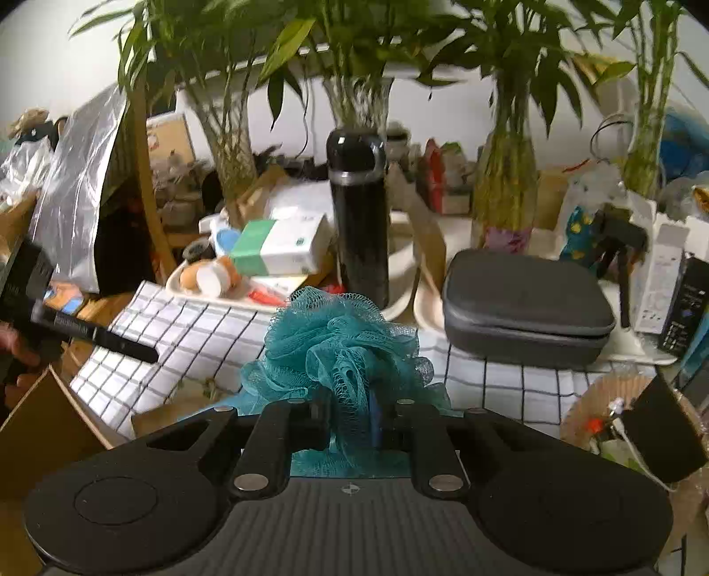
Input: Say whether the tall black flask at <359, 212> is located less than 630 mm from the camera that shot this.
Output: Yes
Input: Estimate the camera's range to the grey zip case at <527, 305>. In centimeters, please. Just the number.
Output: 32.7
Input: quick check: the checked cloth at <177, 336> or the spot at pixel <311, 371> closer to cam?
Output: spot at pixel <311, 371>
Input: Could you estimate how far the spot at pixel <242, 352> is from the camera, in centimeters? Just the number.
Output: 43.2
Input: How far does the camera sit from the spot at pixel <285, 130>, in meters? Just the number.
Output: 1.025
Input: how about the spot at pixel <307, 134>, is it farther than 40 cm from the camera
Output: Yes
